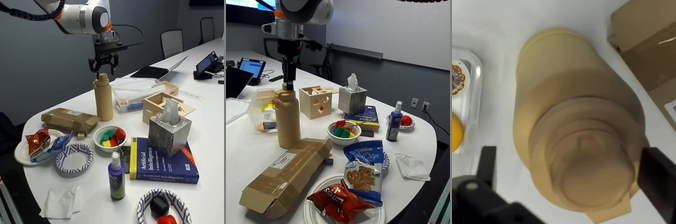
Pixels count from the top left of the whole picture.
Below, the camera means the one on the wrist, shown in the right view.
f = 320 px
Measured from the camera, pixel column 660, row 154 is 15.8 centimeters away.
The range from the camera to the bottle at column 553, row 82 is 20.3 centimeters.
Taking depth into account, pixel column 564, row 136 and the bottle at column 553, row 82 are 5.3 centimeters apart.
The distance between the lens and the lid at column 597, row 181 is 15.5 centimeters.
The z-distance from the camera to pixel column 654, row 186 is 15.5 centimeters.
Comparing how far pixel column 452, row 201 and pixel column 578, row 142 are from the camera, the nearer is pixel column 452, row 201.
